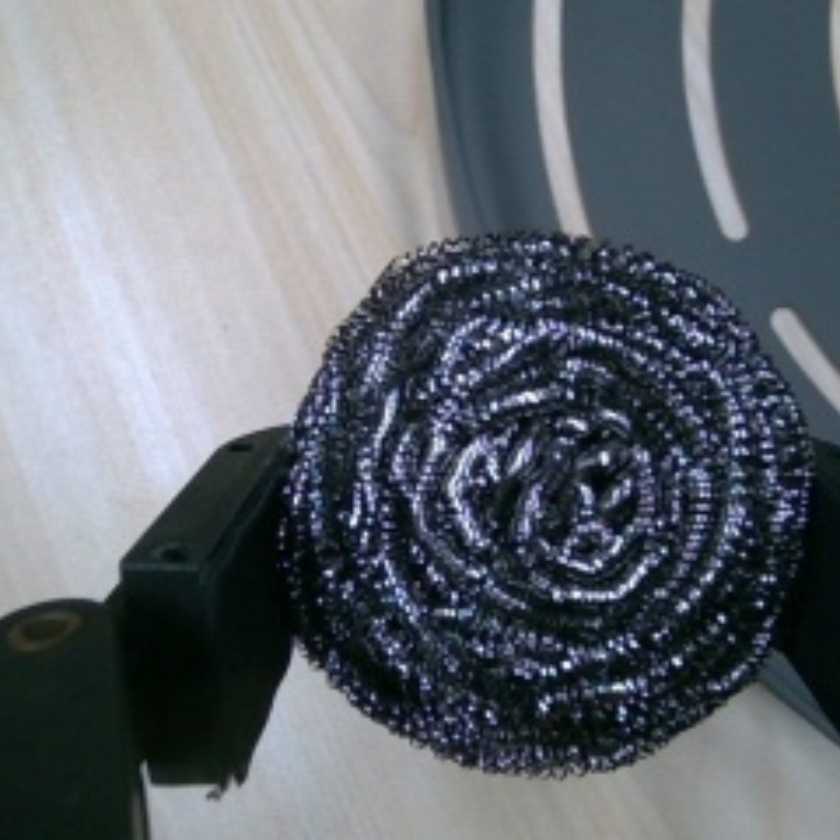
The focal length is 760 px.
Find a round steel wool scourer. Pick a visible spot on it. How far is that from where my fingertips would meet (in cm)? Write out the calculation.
Where the fingertips would meet: pixel (513, 478), depth: about 11.2 cm
Round steel wool scourer: pixel (551, 484), depth: about 6.5 cm
Ahead = object depth - fingertip depth = 6.5 - 11.2 = -4.7 cm
Right of the fingertips: about -0.1 cm
Down from the fingertips: about -0.3 cm
Distance = sqrt(ahead^2 + right^2 + down^2) = sqrt((-4.7)^2 + (-0.1)^2 + (-0.3)^2) = 4.7 cm
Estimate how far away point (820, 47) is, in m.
0.201
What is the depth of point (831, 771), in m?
0.192
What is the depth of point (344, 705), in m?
0.194
